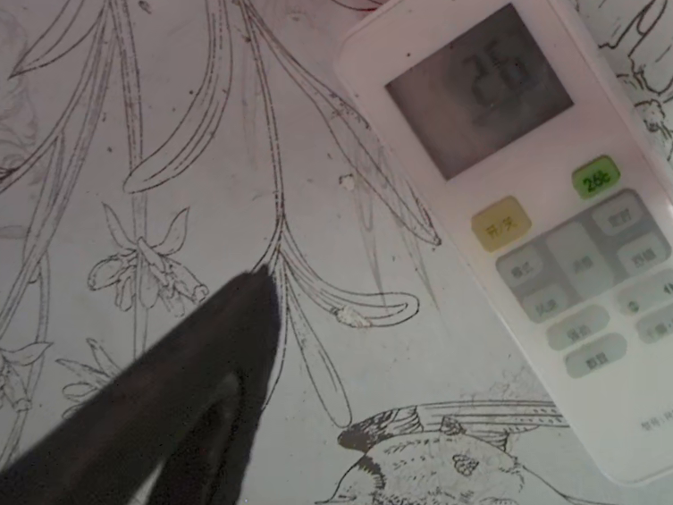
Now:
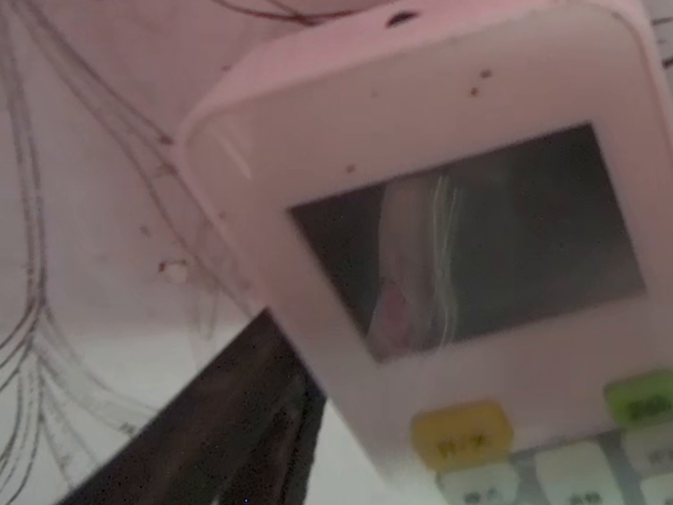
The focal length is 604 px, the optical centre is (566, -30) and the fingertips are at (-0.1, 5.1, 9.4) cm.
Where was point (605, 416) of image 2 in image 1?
[576, 195]
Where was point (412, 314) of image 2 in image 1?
[458, 145]
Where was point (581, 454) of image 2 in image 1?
[571, 230]
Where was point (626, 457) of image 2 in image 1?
[597, 226]
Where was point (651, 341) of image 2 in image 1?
[587, 137]
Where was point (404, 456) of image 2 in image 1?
[473, 247]
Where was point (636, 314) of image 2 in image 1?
[573, 119]
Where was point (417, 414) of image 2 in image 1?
[473, 214]
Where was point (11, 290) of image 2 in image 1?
[268, 211]
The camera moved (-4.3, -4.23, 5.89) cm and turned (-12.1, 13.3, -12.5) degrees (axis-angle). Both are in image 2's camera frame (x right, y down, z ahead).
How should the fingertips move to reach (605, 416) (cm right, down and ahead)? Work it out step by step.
Match in image 1: (576, 195)
Lens distortion: small
Without the rotation = (576, 195) rotated by (12.1, -13.3, 12.5) degrees = (403, 45)
Parallax in y = 45 - 416 = -371 px
Pixels from centre = 45 - (-30) = 75 px
Depth = (focal length · move down - pixels from centre · move ahead) / parallax = (604 · (-4.23) - 75 · 5.89) / (-371) = (-2554.92 - 441.75) / (-371) = -2996.67 / (-371) = 8.1 cm
Right of the camera ≈ 0.5 cm
Down from the camera ≈ 5.6 cm
Offset = (right, down, depth) - fingertips = (0.5, 5.6, 8.1) - (-0.1, 5.1, 9.4) = (0.6, 0.5, -1.3) cm
If I closed now, would that point be between the fingertips? yes
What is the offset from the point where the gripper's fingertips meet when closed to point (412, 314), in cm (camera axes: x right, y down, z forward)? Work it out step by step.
Match in image 1: (458, 145)
Lens distortion: small
Without the rotation = (458, 145) rotated by (12.1, -13.3, 12.5) degrees = (287, -23)
Parallax in y = -23 - 314 = -337 px
Pixels from centre = -23 - (-30) = 7 px
Depth = (focal length · move down - pixels from centre · move ahead) / parallax = (604 · (-4.23) - 7 · 5.89) / (-337) = (-2554.92 - 41.23) / (-337) = -2596.15 / (-337) = 7.7 cm
Right of the camera ≈ -1.9 cm
Down from the camera ≈ 4.1 cm
Offset = (right, down, depth) - fingertips = (-1.9, 4.1, 7.7) - (-0.1, 5.1, 9.4) = (-1.8, -1.0, -1.7) cm
If I closed now, would that point be between the fingertips? maybe
